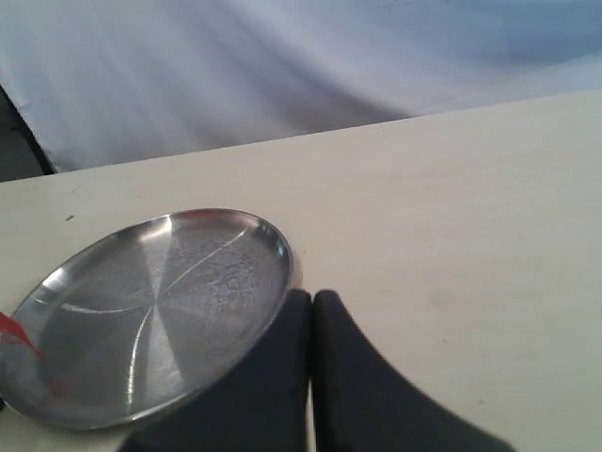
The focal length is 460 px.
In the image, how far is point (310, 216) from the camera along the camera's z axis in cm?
52.1

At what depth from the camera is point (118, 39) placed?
1.10 metres

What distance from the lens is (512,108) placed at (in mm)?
657

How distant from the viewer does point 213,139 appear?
1.22 meters

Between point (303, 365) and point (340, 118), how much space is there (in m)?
1.13

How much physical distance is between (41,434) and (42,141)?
1.09m

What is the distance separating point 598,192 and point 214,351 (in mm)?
393

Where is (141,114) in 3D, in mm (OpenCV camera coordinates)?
(-407, -239, 1198)

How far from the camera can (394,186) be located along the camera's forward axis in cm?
54.1

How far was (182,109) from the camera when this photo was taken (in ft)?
3.89

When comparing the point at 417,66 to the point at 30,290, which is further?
the point at 417,66

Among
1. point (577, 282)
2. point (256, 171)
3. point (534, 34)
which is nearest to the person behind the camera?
point (577, 282)

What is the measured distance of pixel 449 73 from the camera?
1.11 metres

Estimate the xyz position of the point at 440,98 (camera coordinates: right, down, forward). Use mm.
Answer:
(344, -266, 1139)

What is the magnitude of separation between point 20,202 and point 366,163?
1.712 feet

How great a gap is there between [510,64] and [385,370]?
117.3 cm

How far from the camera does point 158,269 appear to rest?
0.48 meters

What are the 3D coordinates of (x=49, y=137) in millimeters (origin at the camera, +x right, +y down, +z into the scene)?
(-664, -184, 1239)

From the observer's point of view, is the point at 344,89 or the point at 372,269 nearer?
the point at 372,269

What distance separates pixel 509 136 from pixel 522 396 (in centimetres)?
38.4

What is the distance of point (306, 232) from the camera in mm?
497

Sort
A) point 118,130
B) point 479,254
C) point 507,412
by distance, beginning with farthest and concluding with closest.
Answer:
point 118,130 > point 479,254 > point 507,412

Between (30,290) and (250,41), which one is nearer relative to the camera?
(30,290)
